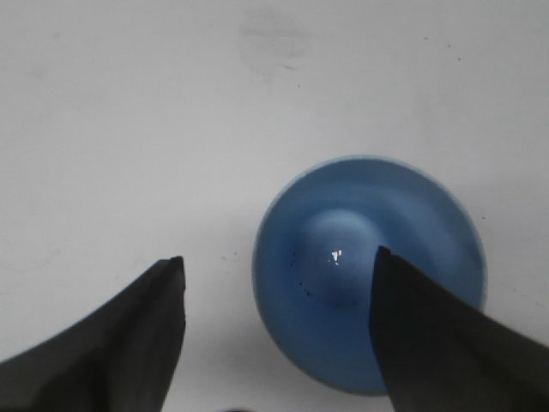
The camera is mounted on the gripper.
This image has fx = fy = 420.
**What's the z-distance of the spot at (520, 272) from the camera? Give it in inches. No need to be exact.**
8 in

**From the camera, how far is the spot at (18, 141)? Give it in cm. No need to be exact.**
23 cm

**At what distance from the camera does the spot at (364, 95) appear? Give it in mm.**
229 mm

